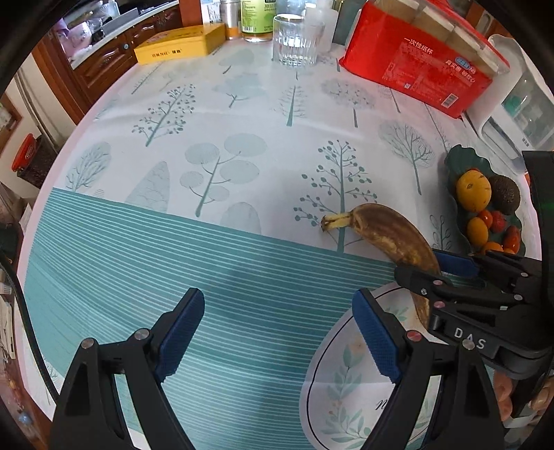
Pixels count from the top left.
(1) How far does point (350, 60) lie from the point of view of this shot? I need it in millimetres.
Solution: 257
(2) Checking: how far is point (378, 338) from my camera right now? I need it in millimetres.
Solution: 78
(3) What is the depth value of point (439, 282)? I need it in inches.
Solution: 4.2
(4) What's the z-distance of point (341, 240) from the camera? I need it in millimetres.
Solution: 180
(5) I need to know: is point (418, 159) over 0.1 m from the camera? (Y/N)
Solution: Y
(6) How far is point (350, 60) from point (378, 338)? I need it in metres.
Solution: 0.397
